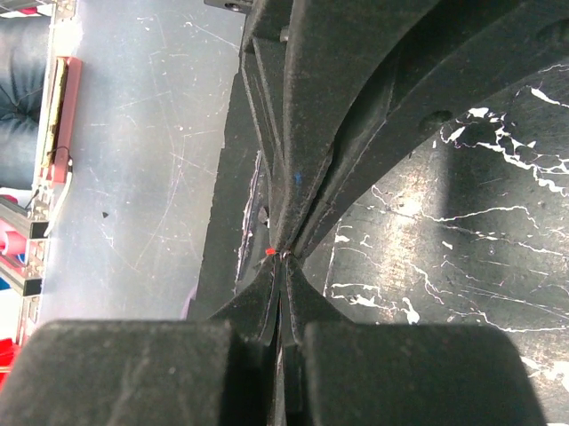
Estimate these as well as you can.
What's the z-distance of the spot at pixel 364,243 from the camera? about 298 mm
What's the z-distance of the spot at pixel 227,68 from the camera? about 383 mm
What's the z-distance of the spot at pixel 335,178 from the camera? about 110 mm
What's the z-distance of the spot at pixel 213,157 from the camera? about 394 mm
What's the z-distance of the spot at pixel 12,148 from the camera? about 763 mm
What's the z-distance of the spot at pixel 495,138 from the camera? about 245 mm
